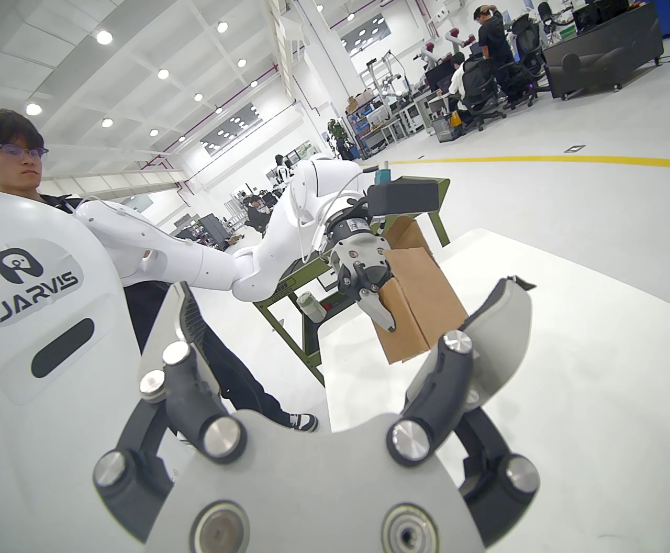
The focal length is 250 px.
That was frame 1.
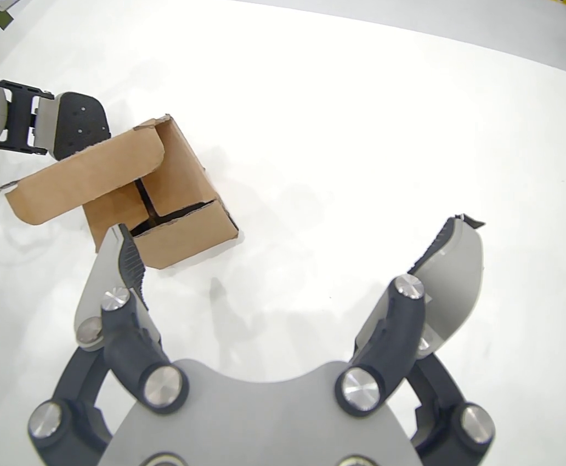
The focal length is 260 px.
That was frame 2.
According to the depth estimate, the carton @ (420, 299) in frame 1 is 27 centimetres from the camera.
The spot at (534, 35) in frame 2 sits 100 centimetres from the camera.
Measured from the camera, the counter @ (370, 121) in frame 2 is 26 centimetres away.
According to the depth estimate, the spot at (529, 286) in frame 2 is 21 centimetres from the camera.
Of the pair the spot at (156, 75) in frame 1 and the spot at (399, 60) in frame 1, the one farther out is the spot at (399, 60) in frame 1.
